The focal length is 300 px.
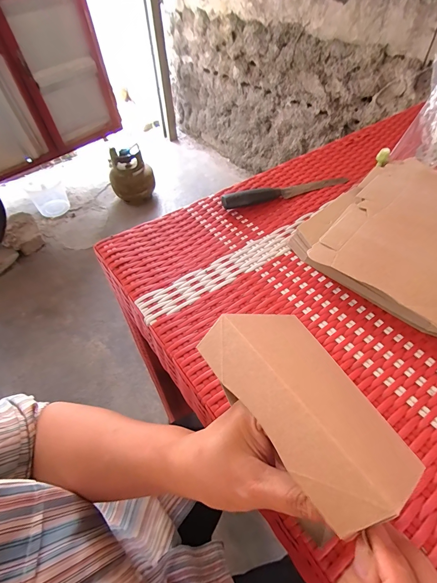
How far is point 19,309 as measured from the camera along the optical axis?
4.281 ft

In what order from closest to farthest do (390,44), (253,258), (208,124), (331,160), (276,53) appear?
(253,258)
(331,160)
(390,44)
(276,53)
(208,124)

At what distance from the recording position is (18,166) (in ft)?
4.51

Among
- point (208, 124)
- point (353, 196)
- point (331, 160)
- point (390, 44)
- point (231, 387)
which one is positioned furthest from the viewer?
point (208, 124)

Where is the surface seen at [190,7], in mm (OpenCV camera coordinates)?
(-177, -1824, 1910)

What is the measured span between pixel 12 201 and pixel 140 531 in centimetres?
191.6

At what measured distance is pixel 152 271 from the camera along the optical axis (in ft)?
1.38

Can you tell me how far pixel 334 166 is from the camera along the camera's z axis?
0.60 m

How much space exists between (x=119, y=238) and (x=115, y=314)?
0.90 meters

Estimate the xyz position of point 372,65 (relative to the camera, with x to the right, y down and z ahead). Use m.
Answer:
(0.607, -0.888, 1.170)

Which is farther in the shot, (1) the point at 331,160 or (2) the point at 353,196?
(1) the point at 331,160

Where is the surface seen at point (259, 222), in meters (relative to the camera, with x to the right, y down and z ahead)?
(0.069, -0.115, 0.495)

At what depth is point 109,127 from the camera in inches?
63.91

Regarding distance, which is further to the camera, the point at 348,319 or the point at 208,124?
the point at 208,124

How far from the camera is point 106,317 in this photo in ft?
4.22

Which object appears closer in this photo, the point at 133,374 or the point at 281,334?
the point at 281,334

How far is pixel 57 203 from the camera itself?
172.9cm

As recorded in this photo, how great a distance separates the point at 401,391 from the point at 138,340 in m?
0.45

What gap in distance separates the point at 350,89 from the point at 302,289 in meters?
1.30

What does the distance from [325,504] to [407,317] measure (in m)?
0.28

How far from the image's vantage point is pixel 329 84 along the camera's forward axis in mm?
1344

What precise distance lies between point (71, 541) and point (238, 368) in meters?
0.20

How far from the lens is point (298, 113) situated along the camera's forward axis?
1.53m
